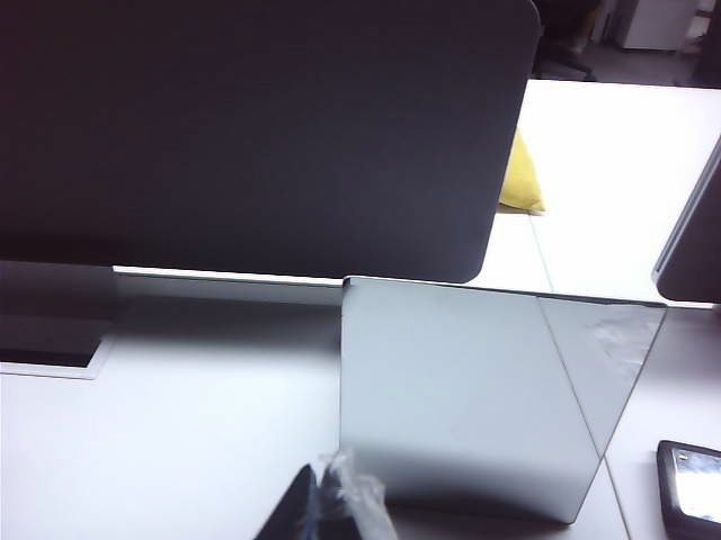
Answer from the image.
Looking through the camera, the silver stand at (473,394) is about thirty-five centimetres away.
Along the camera's viewing axis, the phone at (691,491) is forty-three centimetres out.
The segment joining the silver stand at (473,394) and the phone at (691,491) has a length of twenty-four centimetres.
The spot at (154,471) lies at roughly forty-six centimetres from the camera.
